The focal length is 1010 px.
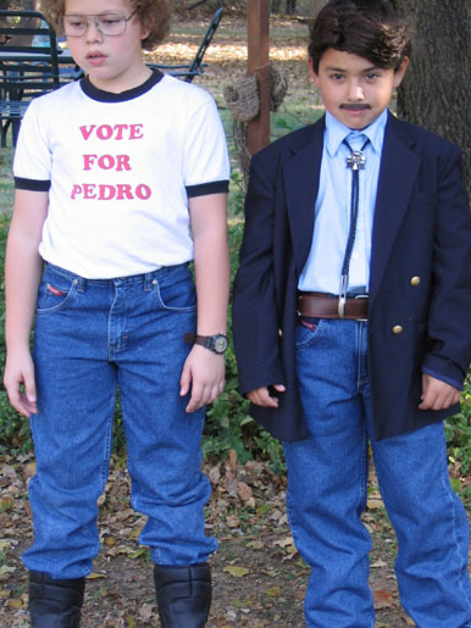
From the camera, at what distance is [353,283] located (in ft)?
7.97

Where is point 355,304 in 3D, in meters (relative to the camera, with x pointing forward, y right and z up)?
(2.43, 0.29, 0.02)

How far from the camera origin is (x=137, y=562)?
132 inches

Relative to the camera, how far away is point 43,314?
8.22 feet

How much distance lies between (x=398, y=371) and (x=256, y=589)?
3.60ft

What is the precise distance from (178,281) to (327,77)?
608 mm

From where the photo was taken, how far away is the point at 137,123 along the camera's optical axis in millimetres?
2381

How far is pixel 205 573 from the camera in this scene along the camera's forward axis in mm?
2669

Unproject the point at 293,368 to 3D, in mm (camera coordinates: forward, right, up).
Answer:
(2470, 142, -135)

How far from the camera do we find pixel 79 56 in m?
2.39

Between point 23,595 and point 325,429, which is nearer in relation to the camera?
point 325,429

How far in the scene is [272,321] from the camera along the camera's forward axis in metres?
2.47

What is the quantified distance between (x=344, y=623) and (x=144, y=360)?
34.5 inches

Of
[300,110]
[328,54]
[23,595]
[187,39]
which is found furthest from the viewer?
[187,39]

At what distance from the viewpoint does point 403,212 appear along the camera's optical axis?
2.37m

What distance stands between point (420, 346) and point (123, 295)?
0.73 m

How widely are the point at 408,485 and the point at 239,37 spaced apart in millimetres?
19290

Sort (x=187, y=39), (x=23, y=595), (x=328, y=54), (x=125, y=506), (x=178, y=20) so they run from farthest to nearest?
(x=178, y=20), (x=187, y=39), (x=125, y=506), (x=23, y=595), (x=328, y=54)

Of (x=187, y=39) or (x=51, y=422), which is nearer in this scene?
(x=51, y=422)

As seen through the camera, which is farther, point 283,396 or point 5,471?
point 5,471

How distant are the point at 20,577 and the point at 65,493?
820 millimetres

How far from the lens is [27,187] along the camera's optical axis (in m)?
2.49

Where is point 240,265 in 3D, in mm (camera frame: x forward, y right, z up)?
(2524, 14, 122)
